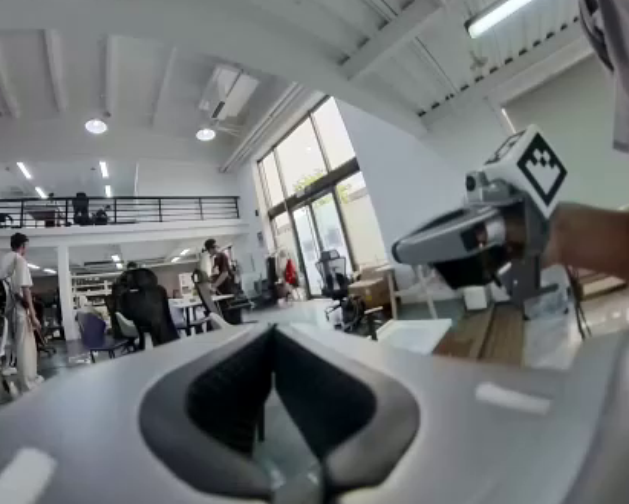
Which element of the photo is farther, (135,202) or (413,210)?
(135,202)

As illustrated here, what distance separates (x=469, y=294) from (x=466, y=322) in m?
0.433

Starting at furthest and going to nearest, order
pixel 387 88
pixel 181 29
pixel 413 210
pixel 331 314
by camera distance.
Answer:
pixel 331 314, pixel 413 210, pixel 387 88, pixel 181 29

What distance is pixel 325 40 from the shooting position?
4.740 feet

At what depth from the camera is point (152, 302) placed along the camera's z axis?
4.989 ft

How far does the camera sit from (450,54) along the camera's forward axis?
1884mm

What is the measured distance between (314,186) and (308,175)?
16.17 inches

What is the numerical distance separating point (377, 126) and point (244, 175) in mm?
4799

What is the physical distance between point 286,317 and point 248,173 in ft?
15.220

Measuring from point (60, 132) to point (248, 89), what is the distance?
5.751m

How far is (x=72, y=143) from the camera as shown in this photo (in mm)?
3879

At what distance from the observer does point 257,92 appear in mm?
5022

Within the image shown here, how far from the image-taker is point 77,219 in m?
4.125

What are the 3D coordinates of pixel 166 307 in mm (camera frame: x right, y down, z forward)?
(-1125, 470, 1569)

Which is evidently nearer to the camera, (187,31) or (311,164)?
(187,31)

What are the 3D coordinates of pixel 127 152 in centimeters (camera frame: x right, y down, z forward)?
(-556.0, -286.5, 507.4)

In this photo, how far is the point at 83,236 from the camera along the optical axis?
4070 millimetres

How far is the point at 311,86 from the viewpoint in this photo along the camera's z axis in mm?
1642

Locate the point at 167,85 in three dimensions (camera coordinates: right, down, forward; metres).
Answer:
(-3.565, -4.122, 4.043)

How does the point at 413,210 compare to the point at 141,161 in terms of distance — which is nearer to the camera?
the point at 413,210

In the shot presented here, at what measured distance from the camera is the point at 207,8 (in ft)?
2.731

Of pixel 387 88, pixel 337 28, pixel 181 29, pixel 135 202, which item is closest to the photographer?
pixel 181 29

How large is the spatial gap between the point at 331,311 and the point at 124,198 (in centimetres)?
622.6
